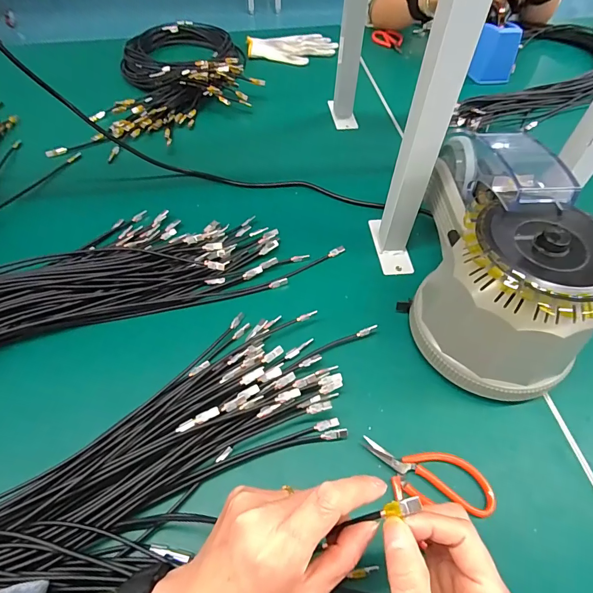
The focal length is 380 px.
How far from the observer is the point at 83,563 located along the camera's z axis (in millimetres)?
299

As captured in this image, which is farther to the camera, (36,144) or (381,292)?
(36,144)

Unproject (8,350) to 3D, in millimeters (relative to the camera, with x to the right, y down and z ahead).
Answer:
(-304, 57, 403)

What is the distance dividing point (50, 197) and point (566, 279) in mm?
681

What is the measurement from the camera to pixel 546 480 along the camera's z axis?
339mm

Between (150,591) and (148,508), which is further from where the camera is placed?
(148,508)

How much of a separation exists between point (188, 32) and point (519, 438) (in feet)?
3.436

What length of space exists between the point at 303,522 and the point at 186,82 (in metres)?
0.766

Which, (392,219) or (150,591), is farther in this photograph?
(392,219)

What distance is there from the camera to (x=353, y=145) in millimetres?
691

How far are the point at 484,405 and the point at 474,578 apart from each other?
0.201m

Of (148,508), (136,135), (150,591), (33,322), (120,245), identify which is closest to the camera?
(150,591)

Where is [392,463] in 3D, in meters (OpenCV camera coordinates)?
(0.086, 0.150, 0.342)

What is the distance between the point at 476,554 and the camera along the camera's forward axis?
20.3 cm

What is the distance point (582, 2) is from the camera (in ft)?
3.208

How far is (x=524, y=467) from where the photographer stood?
1.131 ft

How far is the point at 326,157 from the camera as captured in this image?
2.234 ft

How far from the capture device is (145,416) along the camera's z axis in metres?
0.349

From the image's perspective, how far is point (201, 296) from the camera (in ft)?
1.514

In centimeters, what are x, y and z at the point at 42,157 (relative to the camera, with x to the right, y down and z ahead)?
(-44.7, -24.5, 67.2)

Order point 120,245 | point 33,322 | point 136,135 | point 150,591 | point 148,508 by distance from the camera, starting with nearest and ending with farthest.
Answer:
point 150,591, point 148,508, point 33,322, point 120,245, point 136,135

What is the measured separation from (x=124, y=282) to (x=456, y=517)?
40.3 centimetres

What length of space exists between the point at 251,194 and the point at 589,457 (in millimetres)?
503
